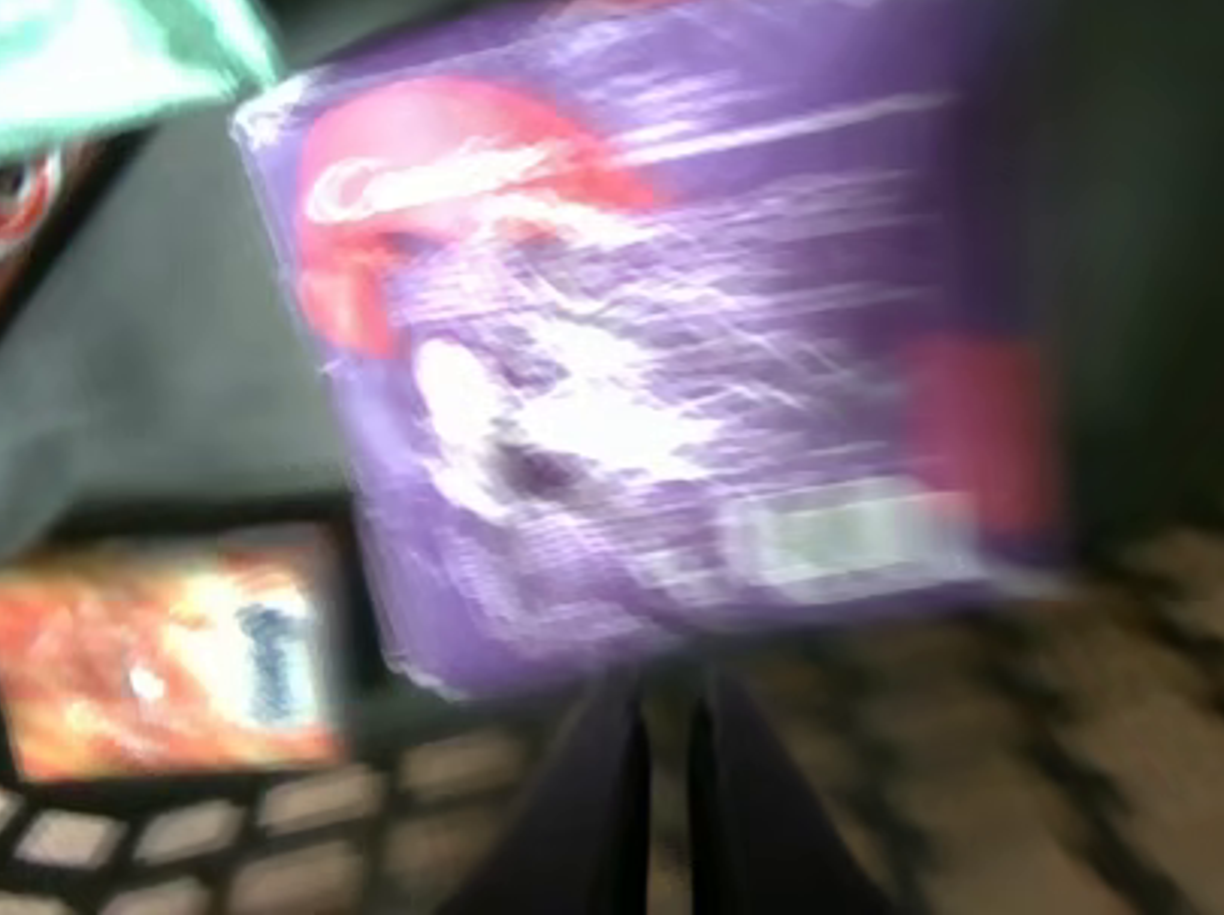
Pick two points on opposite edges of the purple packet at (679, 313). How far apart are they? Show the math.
True size: about 12.3 cm
Edges: (330, 379), (1019, 250)
Size in the image = sqrt((1019 - 330)^2 + (379 - 250)^2) = 701 px
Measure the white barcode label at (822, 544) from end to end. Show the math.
True size: about 4.1 cm
Edges: (735, 559), (950, 523)
Size in the image = sqrt((950 - 735)^2 + (559 - 523)^2) = 218 px
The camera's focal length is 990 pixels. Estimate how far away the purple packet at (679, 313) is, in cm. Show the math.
Depth = focal length * true size / size in the image = 990 * 12.3 / 701 = 17.4 cm
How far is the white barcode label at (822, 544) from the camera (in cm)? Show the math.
Depth = focal length * true size / size in the image = 990 * 4.1 / 218 = 18.6 cm
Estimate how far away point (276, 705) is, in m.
0.22
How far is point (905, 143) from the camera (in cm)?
16.3
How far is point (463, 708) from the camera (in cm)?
24.4
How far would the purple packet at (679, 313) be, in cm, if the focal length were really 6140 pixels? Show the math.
Depth = focal length * true size / size in the image = 6140 * 12.3 / 701 = 107.7 cm
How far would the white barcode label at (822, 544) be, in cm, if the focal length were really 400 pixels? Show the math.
Depth = focal length * true size / size in the image = 400 * 4.1 / 218 = 7.5 cm
